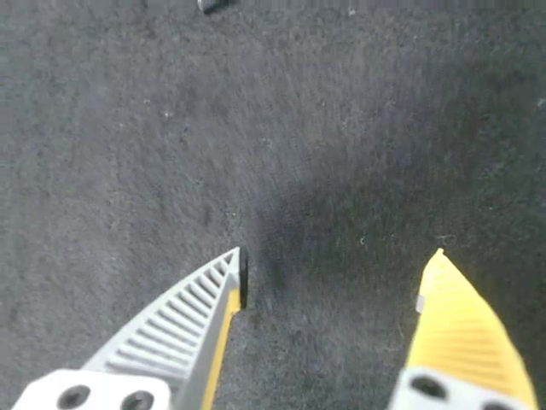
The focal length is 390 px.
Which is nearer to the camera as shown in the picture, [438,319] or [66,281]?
[438,319]

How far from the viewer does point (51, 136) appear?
0.134m

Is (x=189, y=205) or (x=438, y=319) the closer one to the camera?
(x=438, y=319)

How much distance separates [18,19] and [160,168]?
68mm

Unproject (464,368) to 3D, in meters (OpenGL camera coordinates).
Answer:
(0.035, -0.030, -0.068)

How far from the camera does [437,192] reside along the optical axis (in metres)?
0.131

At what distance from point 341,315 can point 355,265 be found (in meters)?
0.019

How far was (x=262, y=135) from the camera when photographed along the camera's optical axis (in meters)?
0.131

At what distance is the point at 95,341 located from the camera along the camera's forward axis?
14.5 cm

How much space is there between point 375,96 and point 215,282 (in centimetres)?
7.8

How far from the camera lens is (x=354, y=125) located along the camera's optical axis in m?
0.129

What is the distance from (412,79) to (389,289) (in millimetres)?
71

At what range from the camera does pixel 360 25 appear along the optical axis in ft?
0.409

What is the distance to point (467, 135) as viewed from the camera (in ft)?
0.421

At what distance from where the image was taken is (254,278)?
0.455ft

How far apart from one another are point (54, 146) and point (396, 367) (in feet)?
0.473

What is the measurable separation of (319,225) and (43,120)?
10.2 centimetres

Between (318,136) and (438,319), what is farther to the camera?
(318,136)

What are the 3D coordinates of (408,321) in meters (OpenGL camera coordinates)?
(0.051, -0.043, -0.138)

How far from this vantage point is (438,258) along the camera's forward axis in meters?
0.107

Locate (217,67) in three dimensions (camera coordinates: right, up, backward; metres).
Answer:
(-0.015, 0.044, -0.128)
